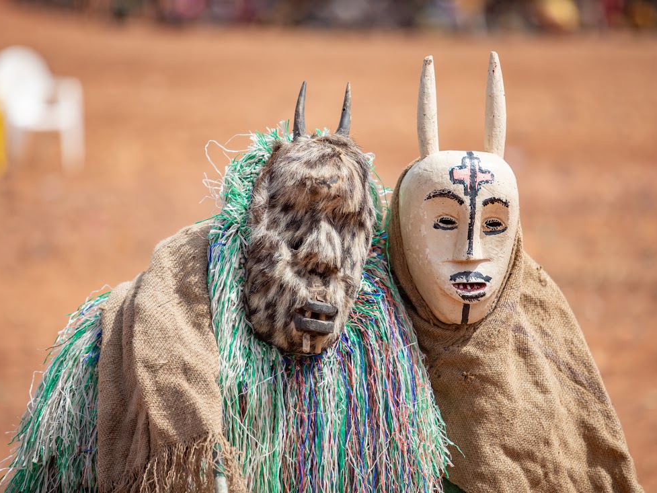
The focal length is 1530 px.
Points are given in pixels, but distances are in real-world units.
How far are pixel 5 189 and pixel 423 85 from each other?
16.7 meters

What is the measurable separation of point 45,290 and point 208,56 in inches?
721

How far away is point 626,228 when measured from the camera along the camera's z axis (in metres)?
21.3

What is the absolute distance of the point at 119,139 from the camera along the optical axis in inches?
1010

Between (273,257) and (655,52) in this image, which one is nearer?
(273,257)

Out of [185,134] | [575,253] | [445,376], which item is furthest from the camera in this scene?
[185,134]

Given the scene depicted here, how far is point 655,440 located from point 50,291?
24.4 feet

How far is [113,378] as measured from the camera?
5115 mm

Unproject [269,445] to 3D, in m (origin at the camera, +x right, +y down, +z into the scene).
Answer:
(-0.19, 0.65, 4.95)

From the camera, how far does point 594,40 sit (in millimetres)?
39039

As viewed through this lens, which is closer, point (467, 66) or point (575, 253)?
point (575, 253)

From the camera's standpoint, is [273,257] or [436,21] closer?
[273,257]

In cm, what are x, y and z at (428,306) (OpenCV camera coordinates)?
(36, 22, 558)

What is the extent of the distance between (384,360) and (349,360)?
122 mm

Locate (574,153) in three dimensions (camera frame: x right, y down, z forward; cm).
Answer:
(423, -160, 2620)

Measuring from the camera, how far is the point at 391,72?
3280cm

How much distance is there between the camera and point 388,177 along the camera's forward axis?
2227 centimetres

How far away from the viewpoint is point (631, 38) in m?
40.1

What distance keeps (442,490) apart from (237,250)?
1148mm

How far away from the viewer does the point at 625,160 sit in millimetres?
26022

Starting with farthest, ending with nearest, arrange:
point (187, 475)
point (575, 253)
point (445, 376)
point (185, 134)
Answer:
1. point (185, 134)
2. point (575, 253)
3. point (445, 376)
4. point (187, 475)

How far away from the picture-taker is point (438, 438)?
5.32 meters

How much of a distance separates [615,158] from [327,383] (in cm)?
2169
